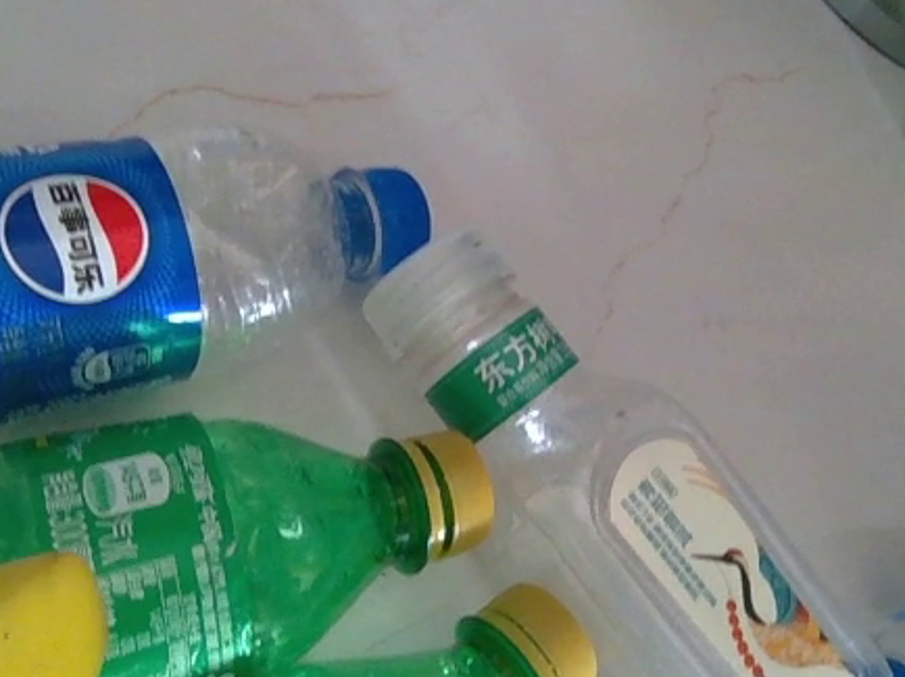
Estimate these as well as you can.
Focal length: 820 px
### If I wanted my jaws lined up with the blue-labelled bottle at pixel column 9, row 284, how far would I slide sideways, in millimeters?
91 mm to the left

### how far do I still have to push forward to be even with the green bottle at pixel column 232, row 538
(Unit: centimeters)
roughly 4.4 cm

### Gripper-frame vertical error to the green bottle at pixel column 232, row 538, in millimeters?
33 mm down

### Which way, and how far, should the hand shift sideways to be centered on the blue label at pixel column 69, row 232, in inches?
3.3 in to the left

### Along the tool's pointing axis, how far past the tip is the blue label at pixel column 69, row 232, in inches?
roughly 3.0 in

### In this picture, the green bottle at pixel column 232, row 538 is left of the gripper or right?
left

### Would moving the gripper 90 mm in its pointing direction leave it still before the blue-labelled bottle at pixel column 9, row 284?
no

